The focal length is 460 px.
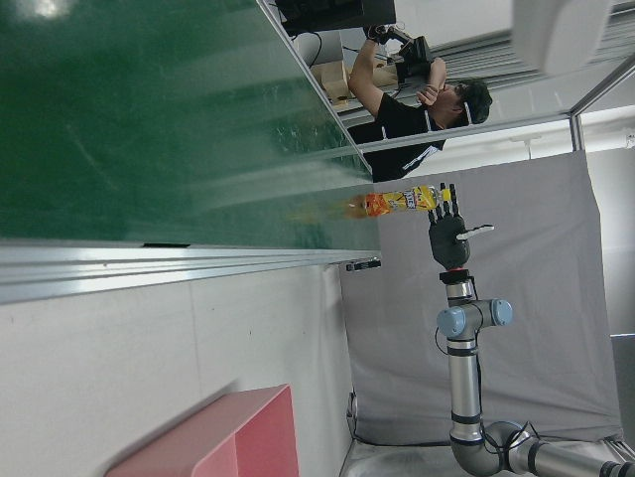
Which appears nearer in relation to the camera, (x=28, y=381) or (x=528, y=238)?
(x=28, y=381)

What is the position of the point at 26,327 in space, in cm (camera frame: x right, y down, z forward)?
(-25.3, 7.7, 39.3)

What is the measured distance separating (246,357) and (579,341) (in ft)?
4.346

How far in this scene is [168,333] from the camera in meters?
0.604

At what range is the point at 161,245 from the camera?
0.231m

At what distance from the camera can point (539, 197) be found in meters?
1.660

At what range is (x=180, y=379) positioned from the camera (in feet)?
2.033

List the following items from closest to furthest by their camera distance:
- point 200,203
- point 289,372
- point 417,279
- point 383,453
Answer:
point 200,203 < point 289,372 < point 383,453 < point 417,279

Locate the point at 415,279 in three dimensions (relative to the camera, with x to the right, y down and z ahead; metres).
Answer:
(0.365, 0.159, 1.743)

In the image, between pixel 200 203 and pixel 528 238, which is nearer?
pixel 200 203

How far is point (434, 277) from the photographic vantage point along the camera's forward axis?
5.665 ft

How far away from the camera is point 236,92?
14.25 inches

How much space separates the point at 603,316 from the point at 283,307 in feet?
3.987

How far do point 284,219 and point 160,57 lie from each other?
23.2cm

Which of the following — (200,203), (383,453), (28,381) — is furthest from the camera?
(383,453)

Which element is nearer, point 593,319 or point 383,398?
point 593,319

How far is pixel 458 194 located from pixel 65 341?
152.6cm

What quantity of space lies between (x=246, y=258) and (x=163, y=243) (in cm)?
11.6

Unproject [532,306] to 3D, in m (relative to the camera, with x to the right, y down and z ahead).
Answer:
(0.772, 0.249, 1.658)

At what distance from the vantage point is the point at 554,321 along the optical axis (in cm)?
164.2

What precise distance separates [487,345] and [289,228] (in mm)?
1439

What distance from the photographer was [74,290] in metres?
0.177

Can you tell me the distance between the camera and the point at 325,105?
0.794 meters
